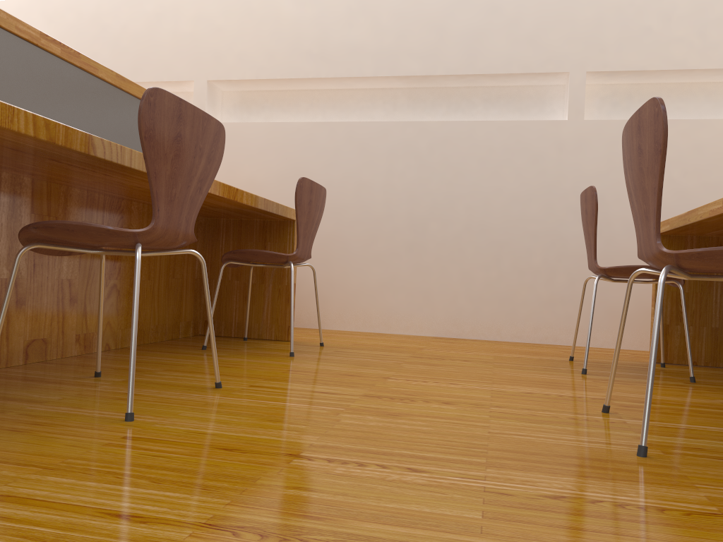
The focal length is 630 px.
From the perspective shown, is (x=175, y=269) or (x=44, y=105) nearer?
(x=44, y=105)

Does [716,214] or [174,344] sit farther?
[174,344]

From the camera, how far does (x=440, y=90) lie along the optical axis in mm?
3731

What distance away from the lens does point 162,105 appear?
1323 millimetres

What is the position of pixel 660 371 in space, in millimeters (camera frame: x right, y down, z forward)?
(1162, 391, 2434)

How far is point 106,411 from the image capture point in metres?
1.32

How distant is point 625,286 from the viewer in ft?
10.8

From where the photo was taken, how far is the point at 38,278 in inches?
75.3

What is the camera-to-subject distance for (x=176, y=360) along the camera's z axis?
6.88ft

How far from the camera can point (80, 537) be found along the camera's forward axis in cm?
71

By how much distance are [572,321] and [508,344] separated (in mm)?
399

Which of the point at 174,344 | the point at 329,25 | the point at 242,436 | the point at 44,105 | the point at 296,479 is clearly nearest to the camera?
the point at 296,479

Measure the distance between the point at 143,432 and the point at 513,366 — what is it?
1555mm

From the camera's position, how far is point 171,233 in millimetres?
1453

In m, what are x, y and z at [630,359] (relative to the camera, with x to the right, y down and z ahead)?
(1.20, 0.40, 2.80)

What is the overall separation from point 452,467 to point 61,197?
1.57m

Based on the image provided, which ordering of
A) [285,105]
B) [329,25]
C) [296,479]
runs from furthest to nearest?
[285,105] → [329,25] → [296,479]

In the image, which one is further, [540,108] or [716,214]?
[540,108]

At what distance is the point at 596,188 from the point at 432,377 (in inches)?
72.3

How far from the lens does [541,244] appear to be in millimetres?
3378

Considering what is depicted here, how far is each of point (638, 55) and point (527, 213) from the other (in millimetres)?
999

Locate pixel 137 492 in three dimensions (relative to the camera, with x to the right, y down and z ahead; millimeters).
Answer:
(-306, 303, 854)

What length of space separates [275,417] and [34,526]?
64cm
